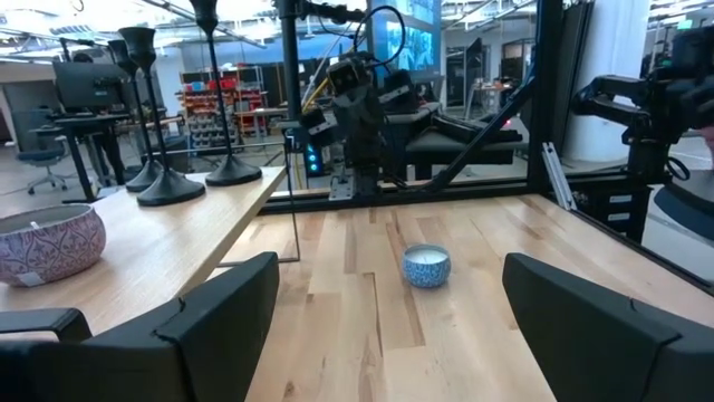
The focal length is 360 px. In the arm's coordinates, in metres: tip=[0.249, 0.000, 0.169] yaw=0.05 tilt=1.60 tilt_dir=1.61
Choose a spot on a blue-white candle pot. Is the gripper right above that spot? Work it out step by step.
Blue-white candle pot: pixel (426, 266)
Where the gripper would land: below the image
Gap right in the image ≈ 0.062 m
Gap up in the image ≈ 0.311 m
Image right, in the arm's axes = (cos(yaw), sin(yaw)) = (cos(0.05), sin(0.05)) = (0.999, 0.050)
Image up, in the arm's axes = (-sin(yaw), cos(yaw)) = (-0.050, 0.999)
Move = gap right · image right + gap up · image up = 0.062 · (0.999, 0.050) + 0.311 · (-0.050, 0.999) = (0.046, 0.314) m
Goal = tip + move = (0.249, 0.000) + (0.046, 0.314) = (0.295, 0.314) m
Distance to move = √(0.046² + 0.314²) = 0.317 m
Lined up (within 0.02 m)? 0.317 ≥ 0.02, so no
